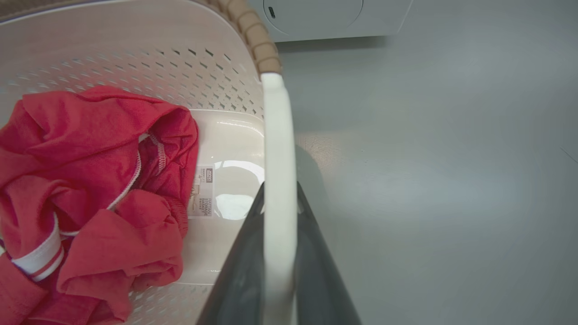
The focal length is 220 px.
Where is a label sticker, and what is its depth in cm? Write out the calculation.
Position in the image: (201, 201)
Edges: (201, 164), (201, 217)
Apparent size = 217 - 164 = 53 px
Physical size ≈ 5.5 cm
Distance from the camera = focal length · physical size / apparent size = 220 · 5.5 / 53 = 22.8 cm
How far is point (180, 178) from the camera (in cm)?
22.1
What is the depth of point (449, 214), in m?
0.230
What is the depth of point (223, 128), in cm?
23.4
